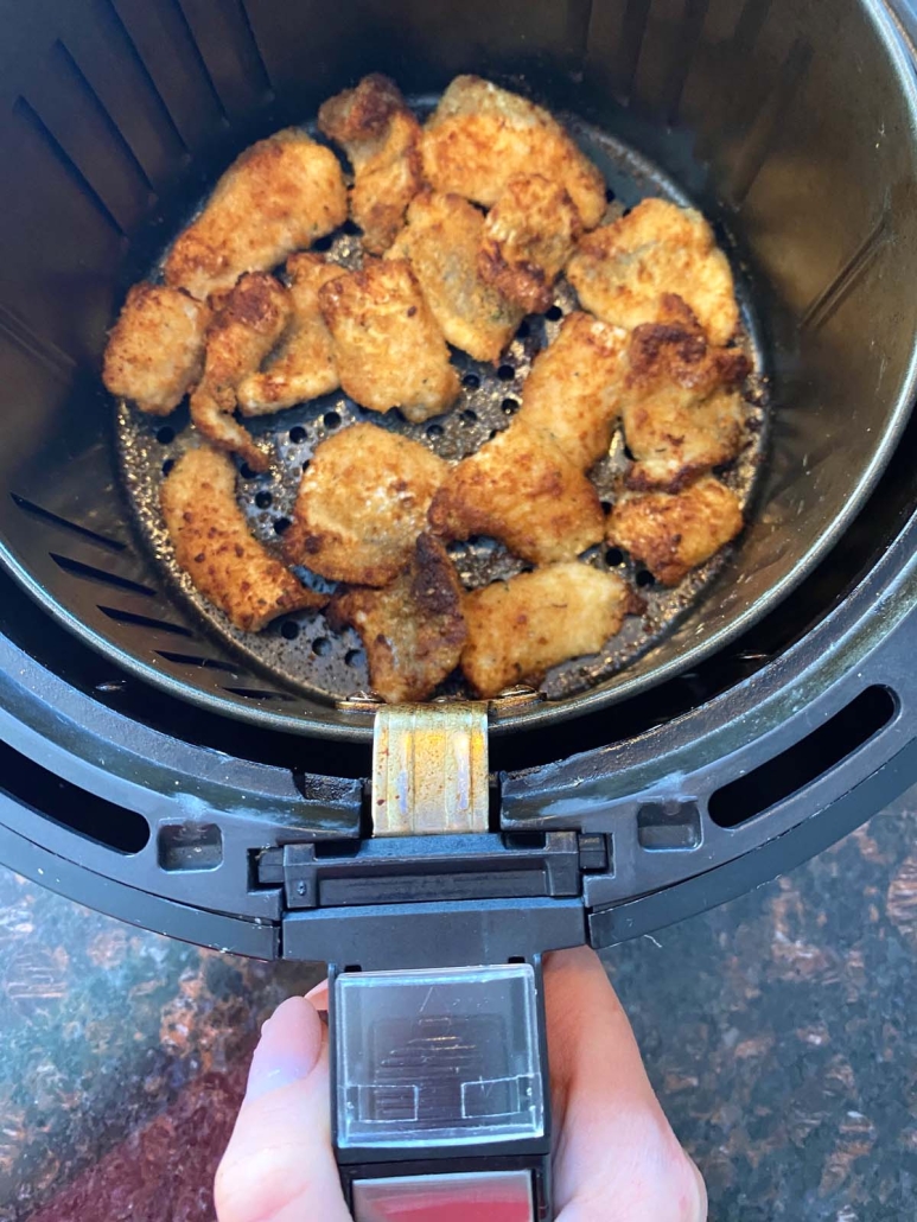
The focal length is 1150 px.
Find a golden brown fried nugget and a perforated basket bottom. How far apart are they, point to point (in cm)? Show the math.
Golden brown fried nugget: at (237, 360), depth ≈ 34.7 cm
Perforated basket bottom: at (450, 440), depth ≈ 36.4 cm
Gap in the image plane ≈ 6.8 cm
Depth gap = 36.4 - 34.7 = 1.7 cm
Distance = √(gap in the image plane² + depth gap²) = √(6.8² + 1.7²) = 7.0 cm
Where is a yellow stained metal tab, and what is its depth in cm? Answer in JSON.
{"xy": [430, 770], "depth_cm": 23.4}
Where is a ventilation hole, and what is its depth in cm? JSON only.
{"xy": [803, 761], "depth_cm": 24.2}
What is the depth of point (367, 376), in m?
0.35
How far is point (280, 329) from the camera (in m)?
0.35
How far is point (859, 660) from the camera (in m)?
0.23
